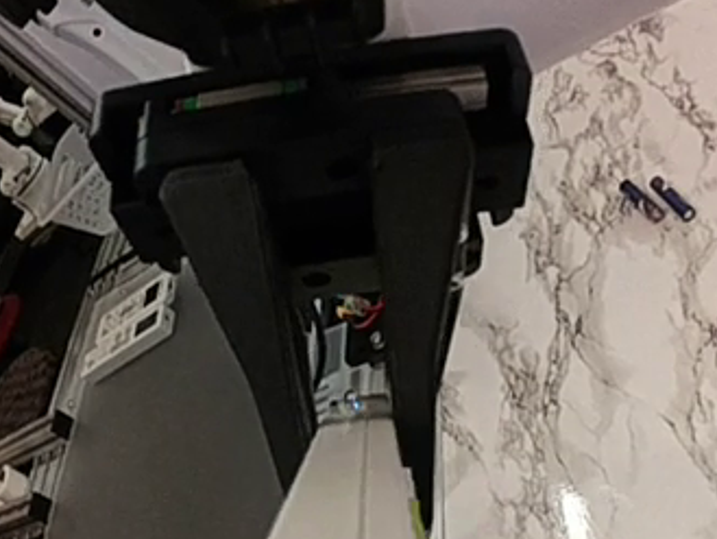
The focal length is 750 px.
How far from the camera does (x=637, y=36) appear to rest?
23.15 inches

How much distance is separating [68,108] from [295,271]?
0.658 meters

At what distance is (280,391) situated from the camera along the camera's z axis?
0.463 feet

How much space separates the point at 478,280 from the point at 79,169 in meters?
0.827

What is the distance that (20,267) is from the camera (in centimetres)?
319.2

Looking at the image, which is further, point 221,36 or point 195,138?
point 195,138

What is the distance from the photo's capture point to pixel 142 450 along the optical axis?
2.306ft

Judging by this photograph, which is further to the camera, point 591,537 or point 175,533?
point 175,533

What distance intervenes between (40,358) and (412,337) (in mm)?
1375

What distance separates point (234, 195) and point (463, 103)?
57 millimetres

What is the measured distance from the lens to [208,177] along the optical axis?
5.89 inches

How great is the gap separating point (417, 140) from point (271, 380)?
2.17 inches

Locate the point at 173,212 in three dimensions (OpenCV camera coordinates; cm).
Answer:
(-3.8, -1.2, 14.9)

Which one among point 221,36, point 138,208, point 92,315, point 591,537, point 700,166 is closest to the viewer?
point 221,36

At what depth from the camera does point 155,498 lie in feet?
2.111

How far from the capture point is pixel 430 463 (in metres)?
0.142

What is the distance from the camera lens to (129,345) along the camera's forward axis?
2.660 feet

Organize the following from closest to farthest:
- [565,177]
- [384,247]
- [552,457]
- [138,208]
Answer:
[384,247]
[138,208]
[552,457]
[565,177]

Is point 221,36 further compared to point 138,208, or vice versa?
point 138,208

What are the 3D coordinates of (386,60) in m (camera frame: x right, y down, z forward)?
(0.006, -0.047, 0.164)

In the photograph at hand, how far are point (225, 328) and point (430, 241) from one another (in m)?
0.044

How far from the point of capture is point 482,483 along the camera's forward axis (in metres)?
0.441

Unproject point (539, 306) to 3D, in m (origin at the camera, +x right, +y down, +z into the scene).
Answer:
(0.121, 0.025, 0.495)
